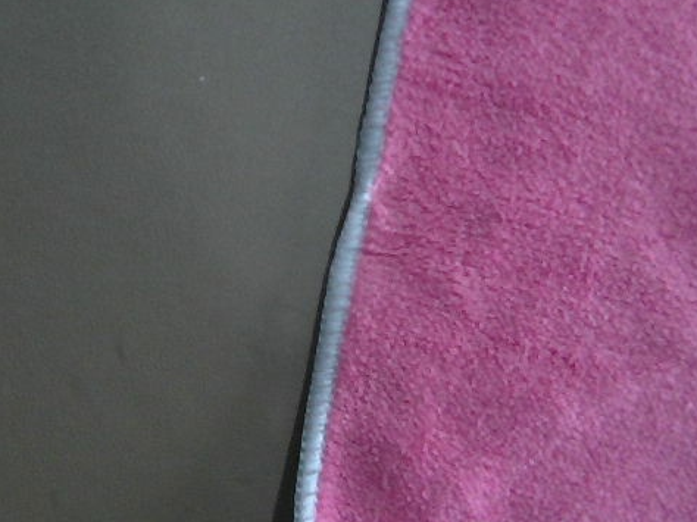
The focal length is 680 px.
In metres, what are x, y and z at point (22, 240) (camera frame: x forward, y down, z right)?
(0.163, -0.005, -0.080)

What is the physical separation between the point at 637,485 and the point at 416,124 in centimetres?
11.0

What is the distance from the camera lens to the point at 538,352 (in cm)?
17.8

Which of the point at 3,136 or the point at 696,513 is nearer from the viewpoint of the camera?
the point at 3,136

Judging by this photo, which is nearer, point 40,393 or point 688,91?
point 40,393

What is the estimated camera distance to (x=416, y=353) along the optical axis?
0.570 ft

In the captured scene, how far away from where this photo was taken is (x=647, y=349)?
0.598ft

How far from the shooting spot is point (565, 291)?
17.9cm

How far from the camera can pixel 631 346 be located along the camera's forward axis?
0.182 m

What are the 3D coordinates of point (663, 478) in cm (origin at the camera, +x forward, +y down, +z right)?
(18.3, 5.7, 8.2)

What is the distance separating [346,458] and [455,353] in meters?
0.038

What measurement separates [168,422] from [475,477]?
0.258 ft

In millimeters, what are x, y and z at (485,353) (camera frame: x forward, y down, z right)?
(176, 24, 35)

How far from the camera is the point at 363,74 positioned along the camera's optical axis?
17.7 centimetres

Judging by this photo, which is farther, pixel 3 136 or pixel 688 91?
pixel 688 91

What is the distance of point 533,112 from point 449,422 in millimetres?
82

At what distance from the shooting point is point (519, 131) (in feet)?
0.586

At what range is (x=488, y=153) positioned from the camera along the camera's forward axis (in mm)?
177

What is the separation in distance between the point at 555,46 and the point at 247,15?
7.9 centimetres

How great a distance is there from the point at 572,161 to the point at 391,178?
4.7 centimetres

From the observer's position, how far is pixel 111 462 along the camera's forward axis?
165 millimetres
